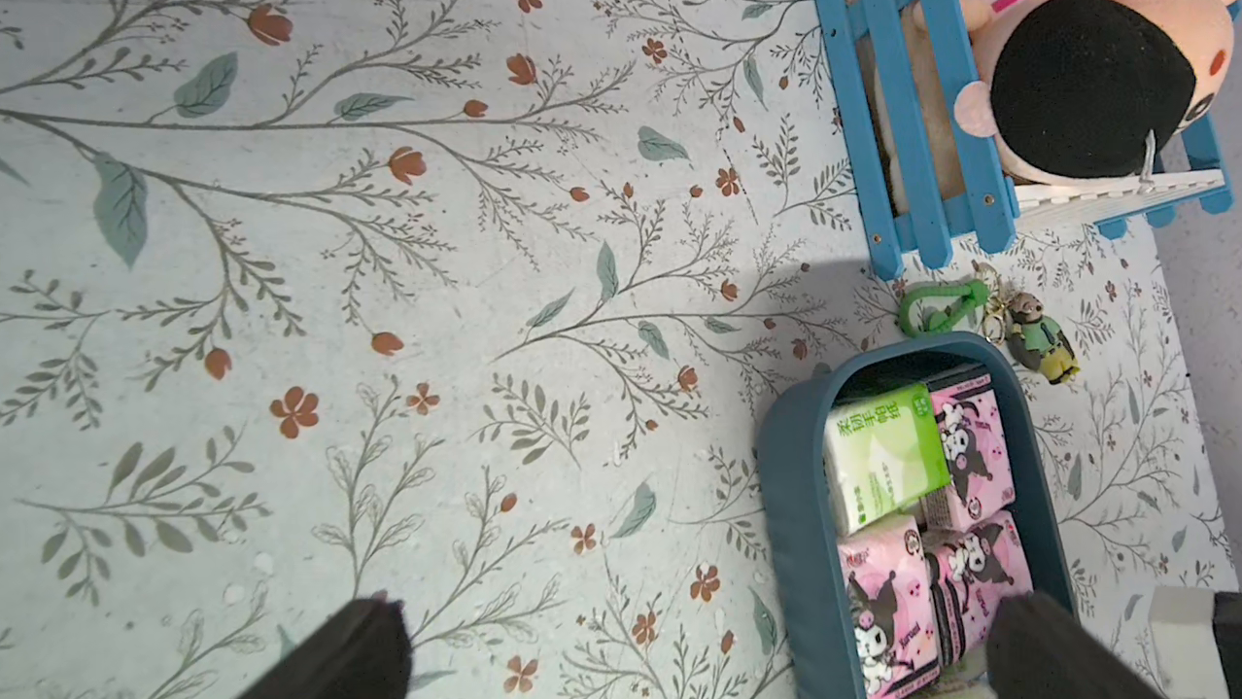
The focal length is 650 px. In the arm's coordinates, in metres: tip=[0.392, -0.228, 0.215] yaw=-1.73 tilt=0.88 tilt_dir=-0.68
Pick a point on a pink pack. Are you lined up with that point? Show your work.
Pink pack: pixel (880, 556)
Where the gripper would land if it went straight down: (450, 514)
Gap right in the image ~ 0.186 m
Gap up in the image ~ -0.022 m
Image right, in the arm's axes = (cos(yaw), sin(yaw)) = (cos(-1.73), sin(-1.73)) = (-0.159, -0.987)
Image up, in the arm's axes = (-sin(yaw), cos(yaw)) = (0.987, -0.159)
Move = gap right * image right + gap up * image up = 0.186 * (-0.159, -0.987) + (-0.022) * (0.987, -0.159) = (-0.051, -0.180) m
Target = tip + move = (0.392, -0.228) + (-0.051, -0.180) = (0.341, -0.408) m
Length of the move = sqrt((-0.051)**2 + (-0.180)**2) = 0.187 m
Lined up (within 0.02 m)? 0.187 >= 0.02, so no
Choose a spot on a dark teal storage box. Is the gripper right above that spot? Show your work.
Dark teal storage box: pixel (803, 532)
Where the gripper would land if it went straight down: (450, 514)
Gap right in the image ~ 0.153 m
Gap up in the image ~ -0.011 m
Image right, in the arm's axes = (cos(yaw), sin(yaw)) = (cos(-1.73), sin(-1.73)) = (-0.159, -0.987)
Image up, in the arm's axes = (-sin(yaw), cos(yaw)) = (0.987, -0.159)
Move = gap right * image right + gap up * image up = 0.153 * (-0.159, -0.987) + (-0.011) * (0.987, -0.159) = (-0.035, -0.149) m
Target = tip + move = (0.392, -0.228) + (-0.035, -0.149) = (0.357, -0.377) m
Length of the move = sqrt((-0.035)**2 + (-0.149)**2) = 0.153 m
Lined up (within 0.02 m)? 0.153 >= 0.02, so no
